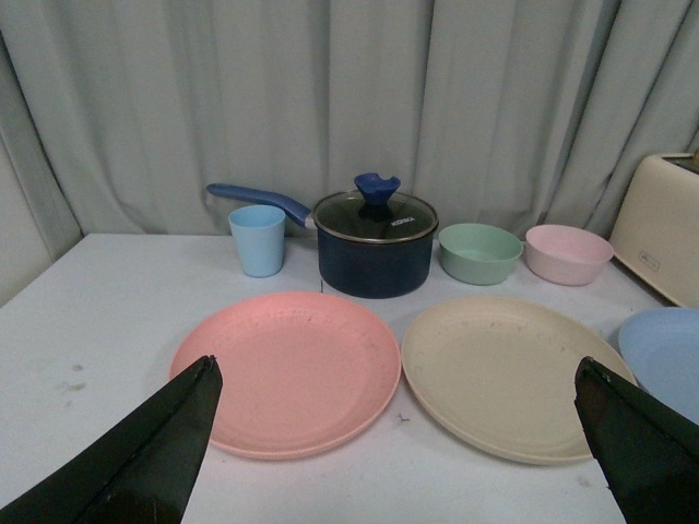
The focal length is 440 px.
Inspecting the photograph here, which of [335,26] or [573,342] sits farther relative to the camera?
[335,26]

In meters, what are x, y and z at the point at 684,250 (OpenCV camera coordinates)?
(0.423, -0.023, 0.545)

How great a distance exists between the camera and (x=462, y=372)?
0.45 m

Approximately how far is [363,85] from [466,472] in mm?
465

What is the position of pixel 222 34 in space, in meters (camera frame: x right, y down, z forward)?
(-0.155, -0.286, 0.528)

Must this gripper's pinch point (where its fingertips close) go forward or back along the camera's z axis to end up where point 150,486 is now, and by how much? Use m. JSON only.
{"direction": "back", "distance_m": 0.029}

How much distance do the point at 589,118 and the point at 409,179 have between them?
260 mm

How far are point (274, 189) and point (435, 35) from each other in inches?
11.85

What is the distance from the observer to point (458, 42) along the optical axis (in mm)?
532

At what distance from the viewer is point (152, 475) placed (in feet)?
0.24

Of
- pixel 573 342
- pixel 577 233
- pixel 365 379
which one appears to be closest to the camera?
pixel 365 379

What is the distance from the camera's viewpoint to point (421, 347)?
47.6cm

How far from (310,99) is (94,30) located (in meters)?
0.28

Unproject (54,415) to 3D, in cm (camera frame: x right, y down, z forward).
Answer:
(-27.9, 13.9, 40.7)

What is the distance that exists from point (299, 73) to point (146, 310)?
1.185 feet

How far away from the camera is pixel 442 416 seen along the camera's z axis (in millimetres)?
388

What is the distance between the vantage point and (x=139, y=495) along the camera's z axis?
0.07 meters

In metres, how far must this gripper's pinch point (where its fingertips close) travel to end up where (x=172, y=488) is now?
0.05

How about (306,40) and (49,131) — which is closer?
(306,40)

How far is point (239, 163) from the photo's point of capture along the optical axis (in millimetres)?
628

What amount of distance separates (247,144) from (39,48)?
0.27 m

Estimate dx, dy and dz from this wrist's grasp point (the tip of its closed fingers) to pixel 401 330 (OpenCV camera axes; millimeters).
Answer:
(53, 53, 423)

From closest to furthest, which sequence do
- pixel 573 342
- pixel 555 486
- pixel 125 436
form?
pixel 125 436 → pixel 555 486 → pixel 573 342

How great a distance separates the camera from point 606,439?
88 millimetres

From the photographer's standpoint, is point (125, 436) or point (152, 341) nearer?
point (125, 436)

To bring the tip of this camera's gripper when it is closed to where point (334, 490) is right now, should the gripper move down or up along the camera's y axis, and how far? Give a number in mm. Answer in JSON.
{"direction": "down", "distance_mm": 156}

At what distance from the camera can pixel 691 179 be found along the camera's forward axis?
53.9cm
